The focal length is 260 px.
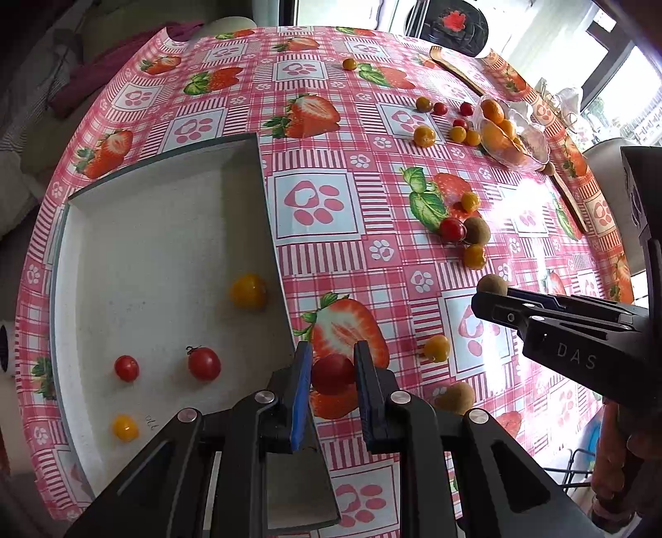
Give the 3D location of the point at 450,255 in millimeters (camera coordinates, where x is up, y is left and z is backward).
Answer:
(23, -100, -203)

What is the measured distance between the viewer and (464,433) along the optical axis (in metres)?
0.063

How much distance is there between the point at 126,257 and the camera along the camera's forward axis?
0.162 metres

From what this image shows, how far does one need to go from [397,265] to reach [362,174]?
0.090m

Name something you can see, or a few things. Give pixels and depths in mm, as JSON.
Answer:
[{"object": "red cherry tomato", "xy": [332, 373], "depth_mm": 113}, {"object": "yellow tomato", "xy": [437, 347], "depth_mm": 166}, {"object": "longan", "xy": [456, 397], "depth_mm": 151}]

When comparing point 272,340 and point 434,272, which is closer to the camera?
point 272,340

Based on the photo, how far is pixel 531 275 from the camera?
21.2 cm

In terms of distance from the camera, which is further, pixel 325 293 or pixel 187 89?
pixel 187 89

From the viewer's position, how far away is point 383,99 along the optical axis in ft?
0.851

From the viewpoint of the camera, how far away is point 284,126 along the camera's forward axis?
0.734 ft

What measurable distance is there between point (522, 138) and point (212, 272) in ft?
1.458

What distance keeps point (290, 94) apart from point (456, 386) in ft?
1.113

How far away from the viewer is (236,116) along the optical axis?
0.224m

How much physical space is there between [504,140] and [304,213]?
0.246 metres

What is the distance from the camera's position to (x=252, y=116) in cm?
22.5

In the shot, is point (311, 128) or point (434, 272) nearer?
point (434, 272)

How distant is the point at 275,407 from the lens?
7.5cm

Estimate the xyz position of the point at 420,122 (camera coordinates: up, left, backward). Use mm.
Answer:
(195, -105, -254)
